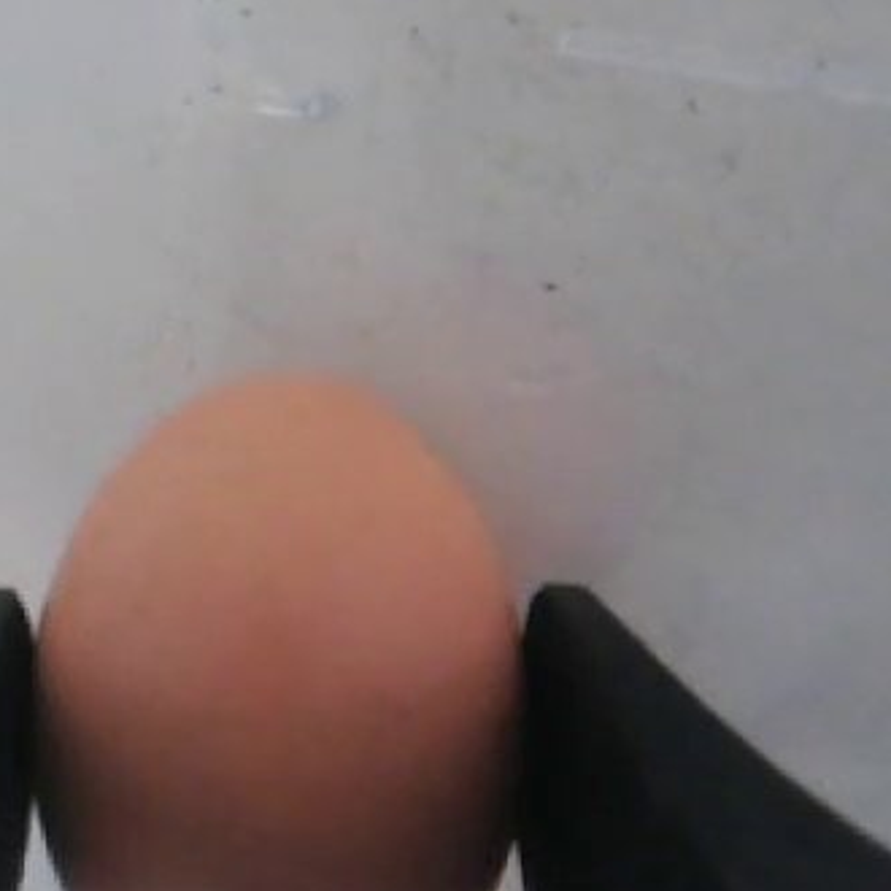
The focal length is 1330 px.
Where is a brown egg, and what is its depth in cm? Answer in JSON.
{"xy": [279, 657], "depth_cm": 9.8}
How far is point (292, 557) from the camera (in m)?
0.100
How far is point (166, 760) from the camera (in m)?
0.098
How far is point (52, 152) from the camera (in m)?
0.146
